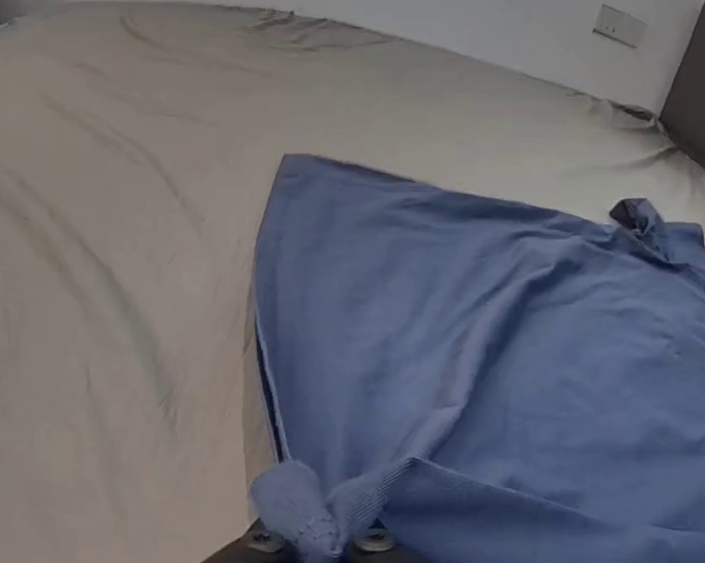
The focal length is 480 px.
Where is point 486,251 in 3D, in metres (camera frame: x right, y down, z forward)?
(0.134, -0.031, 0.465)

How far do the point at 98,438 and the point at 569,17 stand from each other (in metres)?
1.546

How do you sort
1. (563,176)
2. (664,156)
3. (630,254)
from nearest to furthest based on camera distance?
(630,254) → (563,176) → (664,156)

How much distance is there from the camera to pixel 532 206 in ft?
1.819

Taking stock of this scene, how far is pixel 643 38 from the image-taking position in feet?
3.994

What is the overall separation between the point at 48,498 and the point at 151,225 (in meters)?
0.254

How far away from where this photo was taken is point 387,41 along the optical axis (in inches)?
47.03

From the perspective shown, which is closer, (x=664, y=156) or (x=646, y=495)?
(x=646, y=495)

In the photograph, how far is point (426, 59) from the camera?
1120 mm

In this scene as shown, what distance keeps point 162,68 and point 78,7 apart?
0.732 meters

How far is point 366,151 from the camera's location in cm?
59.5

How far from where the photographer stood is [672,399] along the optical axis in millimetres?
348

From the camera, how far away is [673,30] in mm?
1183

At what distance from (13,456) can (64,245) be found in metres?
0.196

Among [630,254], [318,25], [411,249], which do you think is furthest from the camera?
[318,25]

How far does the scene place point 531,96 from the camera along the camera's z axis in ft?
3.568

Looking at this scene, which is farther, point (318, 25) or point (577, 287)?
point (318, 25)

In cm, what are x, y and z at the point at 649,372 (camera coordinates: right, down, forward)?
(26.8, 7.9, 37.2)

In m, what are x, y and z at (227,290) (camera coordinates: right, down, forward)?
(-0.094, 0.006, 0.348)

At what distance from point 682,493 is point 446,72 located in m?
1.026

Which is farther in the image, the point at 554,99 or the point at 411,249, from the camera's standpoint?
the point at 554,99

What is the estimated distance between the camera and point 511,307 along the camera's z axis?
39.3 cm

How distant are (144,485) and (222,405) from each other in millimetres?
69
